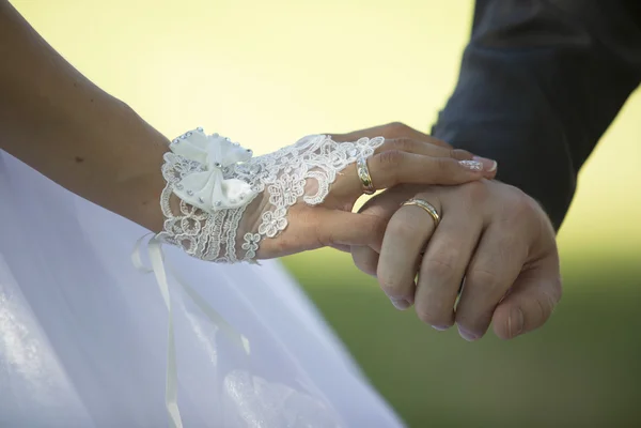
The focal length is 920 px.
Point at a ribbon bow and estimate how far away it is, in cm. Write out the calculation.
Pixel: (213, 172)
Opposite edges: (190, 131), (231, 208)
Apparent span = sqrt((231 - 190)^2 + (208 - 131)^2) = 87 px
Actual span: about 4.5 cm
Distance = focal length * actual span / apparent span = 920 * 4.5 / 87 = 47.6 cm
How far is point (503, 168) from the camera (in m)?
0.551
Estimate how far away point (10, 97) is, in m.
0.433
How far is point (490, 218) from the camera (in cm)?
47.3
